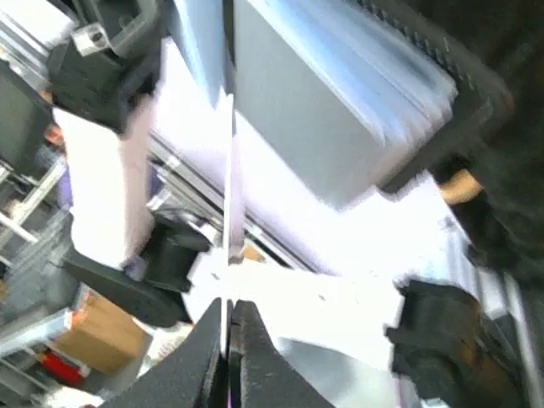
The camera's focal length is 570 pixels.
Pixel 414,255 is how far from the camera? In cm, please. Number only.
80.9
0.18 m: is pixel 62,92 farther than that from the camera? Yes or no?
yes
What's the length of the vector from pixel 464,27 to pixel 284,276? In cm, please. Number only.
25.3
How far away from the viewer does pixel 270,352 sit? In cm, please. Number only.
10.2
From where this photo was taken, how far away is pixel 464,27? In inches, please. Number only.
17.3
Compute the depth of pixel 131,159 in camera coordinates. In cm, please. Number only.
42.5
